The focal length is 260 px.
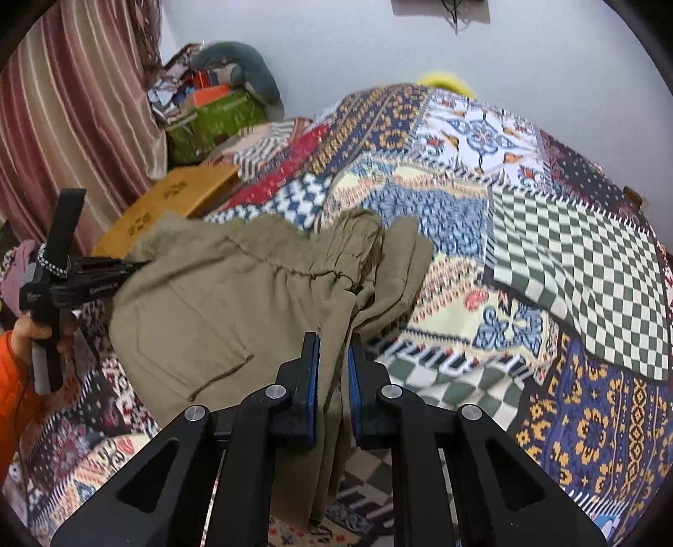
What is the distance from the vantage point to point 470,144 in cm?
29.0

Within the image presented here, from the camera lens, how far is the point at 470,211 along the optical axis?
193mm

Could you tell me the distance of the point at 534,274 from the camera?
14.1cm

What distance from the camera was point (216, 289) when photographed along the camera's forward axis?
166 mm

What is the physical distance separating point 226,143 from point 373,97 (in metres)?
0.623

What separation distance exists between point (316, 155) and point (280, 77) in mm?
1226

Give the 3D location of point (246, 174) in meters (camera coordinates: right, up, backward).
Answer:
(-0.223, 0.284, -0.646)

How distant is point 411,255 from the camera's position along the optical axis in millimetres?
164

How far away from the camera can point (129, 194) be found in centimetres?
111.4

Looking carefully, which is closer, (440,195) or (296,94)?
(440,195)

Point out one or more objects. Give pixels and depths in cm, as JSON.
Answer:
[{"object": "patchwork bedspread", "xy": [526, 202], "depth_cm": 22.6}]

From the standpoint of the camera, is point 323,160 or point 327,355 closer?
point 327,355

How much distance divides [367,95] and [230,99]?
1072mm

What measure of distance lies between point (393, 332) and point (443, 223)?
0.097 m

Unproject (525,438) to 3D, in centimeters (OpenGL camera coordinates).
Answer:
(11.1, -9.0, -9.4)

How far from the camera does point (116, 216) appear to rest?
1.075 m

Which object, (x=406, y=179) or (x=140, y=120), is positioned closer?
(x=406, y=179)

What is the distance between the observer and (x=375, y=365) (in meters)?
0.092
